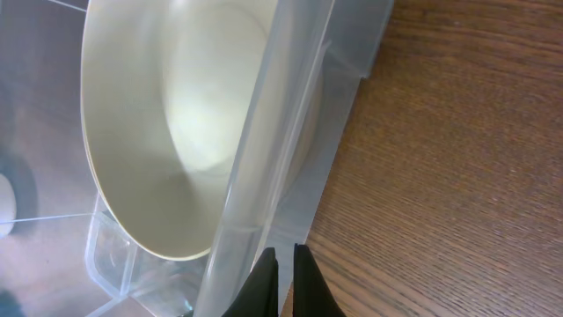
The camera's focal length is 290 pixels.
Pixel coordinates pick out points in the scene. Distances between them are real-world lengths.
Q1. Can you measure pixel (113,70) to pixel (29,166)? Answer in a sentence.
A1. I'd say 29 centimetres.

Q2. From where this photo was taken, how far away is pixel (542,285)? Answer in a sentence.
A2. Pixel (542,285) sits about 15 centimetres away.

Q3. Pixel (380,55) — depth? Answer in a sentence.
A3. The depth is 18 centimetres.

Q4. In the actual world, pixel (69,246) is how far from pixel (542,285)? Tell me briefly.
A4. approx 45 centimetres

